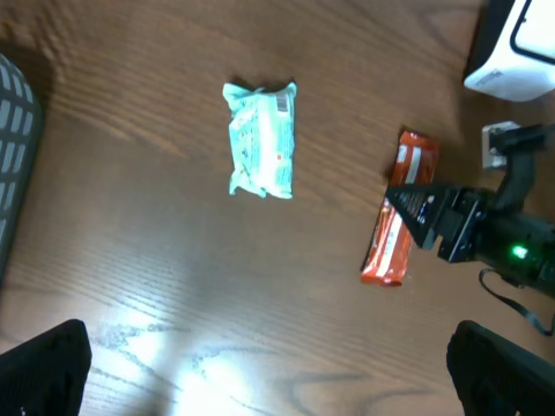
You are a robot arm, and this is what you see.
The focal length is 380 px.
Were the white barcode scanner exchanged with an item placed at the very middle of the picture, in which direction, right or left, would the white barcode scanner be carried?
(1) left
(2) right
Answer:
1
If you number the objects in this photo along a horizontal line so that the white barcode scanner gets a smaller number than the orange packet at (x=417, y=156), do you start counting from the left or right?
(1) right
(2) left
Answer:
1
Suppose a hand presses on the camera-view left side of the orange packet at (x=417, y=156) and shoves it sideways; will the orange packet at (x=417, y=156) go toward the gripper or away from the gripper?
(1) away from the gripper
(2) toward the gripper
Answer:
1
